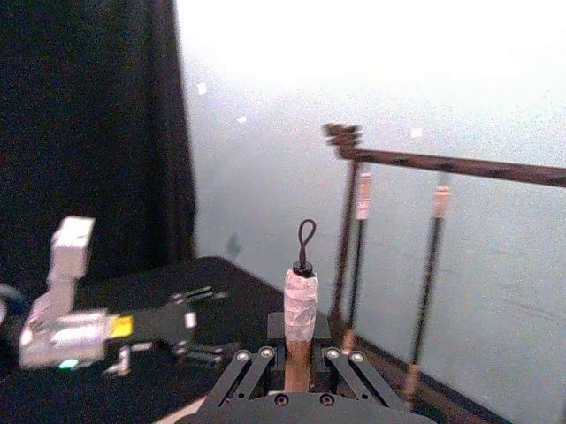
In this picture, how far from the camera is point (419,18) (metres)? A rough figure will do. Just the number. 0.46
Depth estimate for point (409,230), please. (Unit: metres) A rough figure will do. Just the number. 0.52
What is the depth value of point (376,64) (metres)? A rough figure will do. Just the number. 0.52
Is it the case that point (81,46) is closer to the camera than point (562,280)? Nope.
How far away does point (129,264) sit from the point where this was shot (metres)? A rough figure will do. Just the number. 1.00
